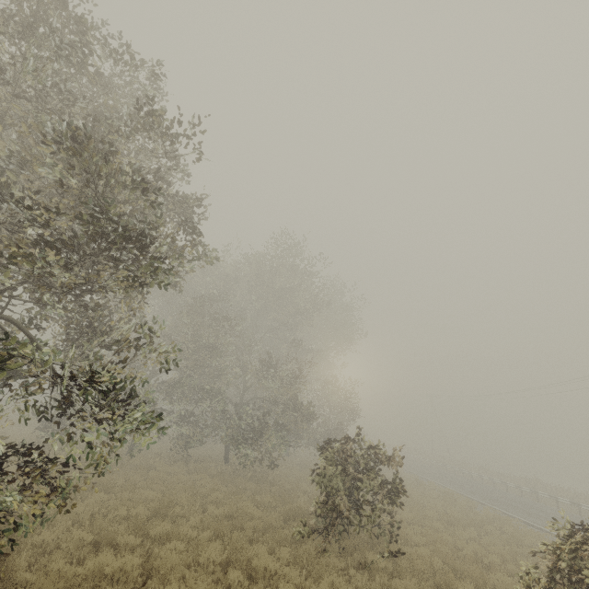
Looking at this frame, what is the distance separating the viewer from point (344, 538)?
32.4ft

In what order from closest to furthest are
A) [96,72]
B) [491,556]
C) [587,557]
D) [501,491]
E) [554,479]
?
[587,557]
[96,72]
[491,556]
[501,491]
[554,479]

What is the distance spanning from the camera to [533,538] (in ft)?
44.3

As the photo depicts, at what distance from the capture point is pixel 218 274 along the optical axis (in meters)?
22.2

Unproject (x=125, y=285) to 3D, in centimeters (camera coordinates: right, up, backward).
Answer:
(-286, 15, -498)

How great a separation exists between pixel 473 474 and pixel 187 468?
33.6m

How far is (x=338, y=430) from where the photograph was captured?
978 inches

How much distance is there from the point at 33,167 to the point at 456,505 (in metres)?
25.2

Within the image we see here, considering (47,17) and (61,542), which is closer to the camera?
(47,17)

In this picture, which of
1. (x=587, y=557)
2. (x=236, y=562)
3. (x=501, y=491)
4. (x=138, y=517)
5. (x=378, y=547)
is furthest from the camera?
(x=501, y=491)

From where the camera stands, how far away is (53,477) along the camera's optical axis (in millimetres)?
5965

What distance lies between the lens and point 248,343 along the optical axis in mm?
21156

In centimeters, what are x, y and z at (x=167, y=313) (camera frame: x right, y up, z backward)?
(-926, -138, -2155)

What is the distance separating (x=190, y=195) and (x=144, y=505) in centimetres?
1071

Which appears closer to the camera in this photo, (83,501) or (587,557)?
(587,557)

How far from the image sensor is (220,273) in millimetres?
22578

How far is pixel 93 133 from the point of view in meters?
5.86

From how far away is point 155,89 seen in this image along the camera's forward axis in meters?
7.95

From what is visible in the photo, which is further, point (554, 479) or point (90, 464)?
point (554, 479)

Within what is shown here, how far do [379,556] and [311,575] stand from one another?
2554mm
